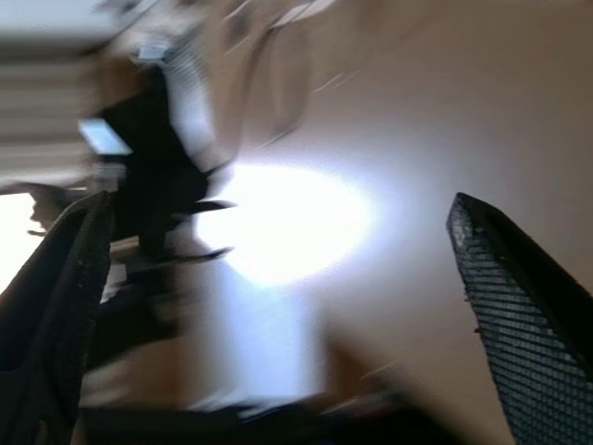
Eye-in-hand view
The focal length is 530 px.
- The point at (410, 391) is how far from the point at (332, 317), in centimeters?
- 18.1 centimeters
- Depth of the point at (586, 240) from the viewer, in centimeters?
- 39.1 centimeters
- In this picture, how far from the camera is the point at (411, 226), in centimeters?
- 57.7 centimeters
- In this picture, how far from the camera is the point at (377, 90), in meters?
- 0.597 meters
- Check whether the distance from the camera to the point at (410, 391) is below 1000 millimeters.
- yes
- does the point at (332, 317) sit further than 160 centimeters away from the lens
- no
